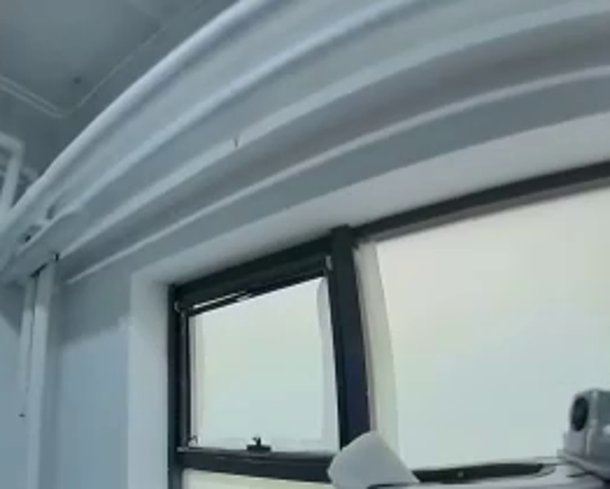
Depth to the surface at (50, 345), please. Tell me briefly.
159 centimetres from the camera.
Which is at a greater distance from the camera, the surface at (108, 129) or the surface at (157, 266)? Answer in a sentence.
The surface at (157, 266) lies farther out.
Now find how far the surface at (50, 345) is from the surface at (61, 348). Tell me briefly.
Best guess: 7 centimetres.
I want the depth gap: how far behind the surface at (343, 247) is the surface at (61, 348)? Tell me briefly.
23 centimetres, approximately.
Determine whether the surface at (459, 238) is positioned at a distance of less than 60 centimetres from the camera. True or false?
False.
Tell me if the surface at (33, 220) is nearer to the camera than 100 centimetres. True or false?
False.
